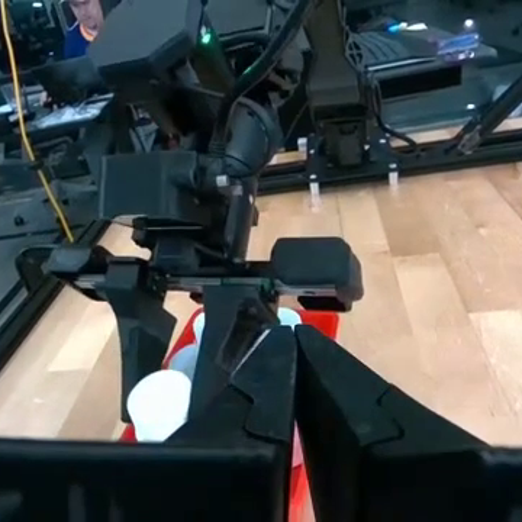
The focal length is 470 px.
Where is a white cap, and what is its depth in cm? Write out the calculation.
Position in the image: (161, 393)
Edge pixels: (128, 406), (187, 406)
Apparent size = 187 − 128 = 59 px
Physical size ≈ 3.2 cm
Depth = focal length × physical size ÷ apparent size = 470 × 3.2 ÷ 59 = 25.5 cm
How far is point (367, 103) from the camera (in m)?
0.602
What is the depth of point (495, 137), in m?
0.658
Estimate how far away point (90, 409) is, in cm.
38.9
